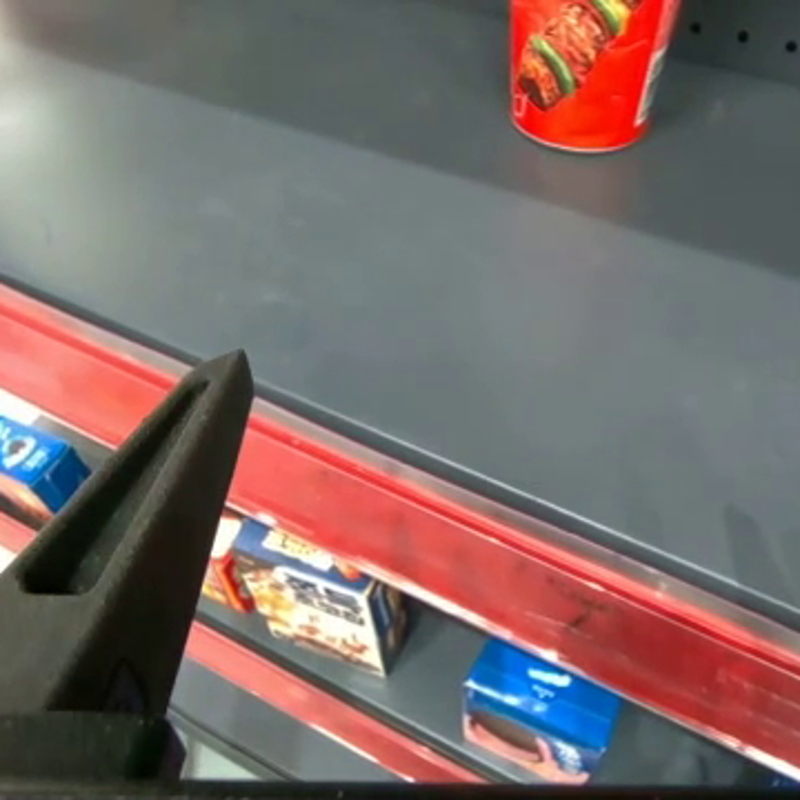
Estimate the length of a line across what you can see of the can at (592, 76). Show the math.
True size ≈ 6.1 cm
Endpoints: (512, 76), (654, 76)
Size in pixels = 654 - 512 = 142 px
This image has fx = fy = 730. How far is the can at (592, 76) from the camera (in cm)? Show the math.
Depth = focal length × true size / size in pixels = 730 × 6.1 / 142 = 31.4 cm
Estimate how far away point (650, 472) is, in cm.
22.2
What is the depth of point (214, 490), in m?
0.105
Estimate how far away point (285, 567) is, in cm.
46.6
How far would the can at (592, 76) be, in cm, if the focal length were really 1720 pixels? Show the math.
Depth = focal length × true size / size in pixels = 1720 × 6.1 / 142 = 73.9 cm
